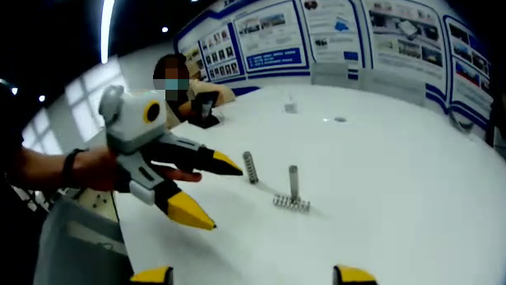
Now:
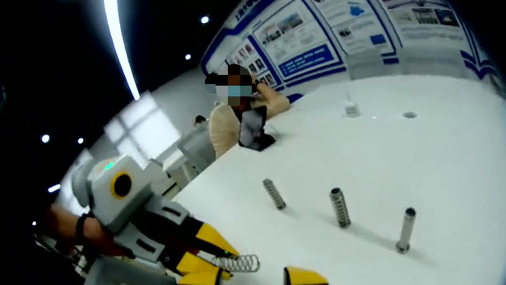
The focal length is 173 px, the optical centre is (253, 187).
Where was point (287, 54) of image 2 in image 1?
[258, 48]
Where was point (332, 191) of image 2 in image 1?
[245, 154]
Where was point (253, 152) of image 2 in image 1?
[199, 129]
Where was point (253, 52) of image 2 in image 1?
[227, 39]
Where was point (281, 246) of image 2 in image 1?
[206, 194]
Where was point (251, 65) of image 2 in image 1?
[221, 51]
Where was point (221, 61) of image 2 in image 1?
[194, 41]
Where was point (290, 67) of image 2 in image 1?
[257, 61]
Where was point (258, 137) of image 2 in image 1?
[206, 117]
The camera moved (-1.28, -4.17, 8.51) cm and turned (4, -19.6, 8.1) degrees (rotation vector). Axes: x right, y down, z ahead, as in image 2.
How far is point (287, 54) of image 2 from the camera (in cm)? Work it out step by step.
Same point in image 1: (258, 48)
Lens distortion: too large to triangulate
Depth ≈ 197.7 cm
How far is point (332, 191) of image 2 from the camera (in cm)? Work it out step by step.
Same point in image 1: (245, 154)
Lens distortion: too large to triangulate
Depth ≈ 17.3 cm
